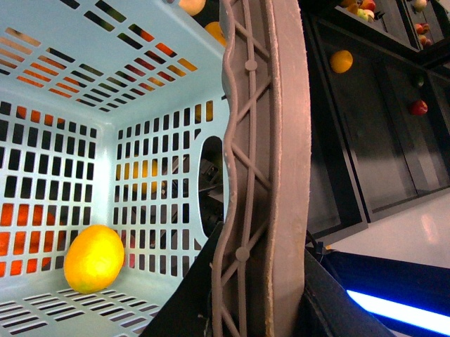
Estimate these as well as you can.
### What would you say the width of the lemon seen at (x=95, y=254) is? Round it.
around 0.06 m

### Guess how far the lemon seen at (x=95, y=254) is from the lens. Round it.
around 0.29 m

